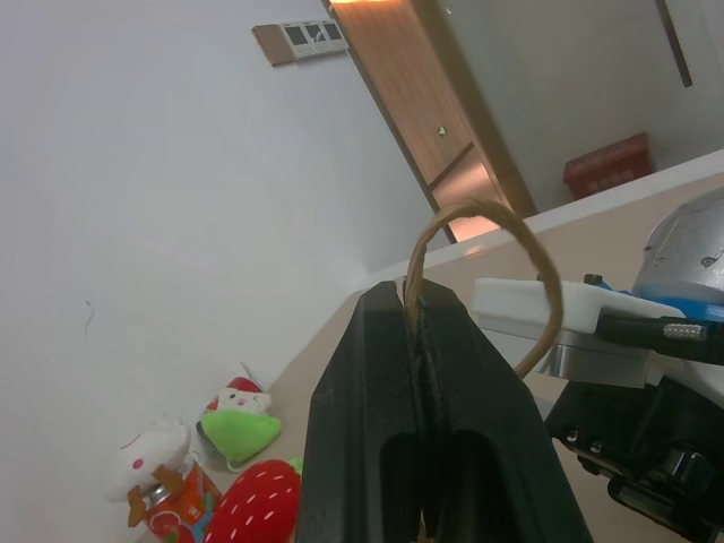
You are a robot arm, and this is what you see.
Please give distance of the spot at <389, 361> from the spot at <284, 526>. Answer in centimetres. 33.1 centimeters
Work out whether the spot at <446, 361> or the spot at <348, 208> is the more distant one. the spot at <348, 208>
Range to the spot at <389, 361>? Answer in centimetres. 6.6 centimeters
